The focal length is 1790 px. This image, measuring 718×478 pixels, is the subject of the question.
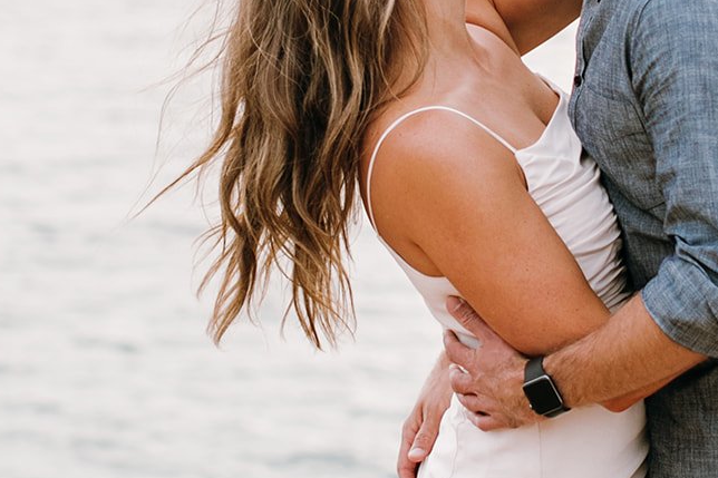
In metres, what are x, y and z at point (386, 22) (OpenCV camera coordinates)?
(0.05, -0.40, 3.30)

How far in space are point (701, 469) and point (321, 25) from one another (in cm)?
106

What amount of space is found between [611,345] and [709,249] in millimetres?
258

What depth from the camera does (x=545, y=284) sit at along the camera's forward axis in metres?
3.15

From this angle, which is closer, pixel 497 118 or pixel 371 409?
pixel 497 118

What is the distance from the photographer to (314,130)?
11.2ft

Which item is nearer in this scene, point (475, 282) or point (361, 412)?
point (475, 282)

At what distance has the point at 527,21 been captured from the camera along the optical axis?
395 cm

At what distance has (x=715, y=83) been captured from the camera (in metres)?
2.90

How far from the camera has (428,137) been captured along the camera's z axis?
126 inches

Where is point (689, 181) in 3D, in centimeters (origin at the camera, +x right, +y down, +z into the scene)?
(54, -9, 290)

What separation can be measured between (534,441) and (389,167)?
564 mm

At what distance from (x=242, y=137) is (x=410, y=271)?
43 centimetres

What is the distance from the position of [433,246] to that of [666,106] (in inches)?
20.4

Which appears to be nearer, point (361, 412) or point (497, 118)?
point (497, 118)

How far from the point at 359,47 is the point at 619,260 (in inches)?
24.5

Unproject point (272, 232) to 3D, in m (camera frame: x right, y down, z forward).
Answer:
(-0.17, -0.01, 3.54)

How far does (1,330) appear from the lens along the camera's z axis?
18.7m

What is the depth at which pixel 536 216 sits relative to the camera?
316cm

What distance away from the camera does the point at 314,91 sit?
334 centimetres

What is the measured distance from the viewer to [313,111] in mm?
3391
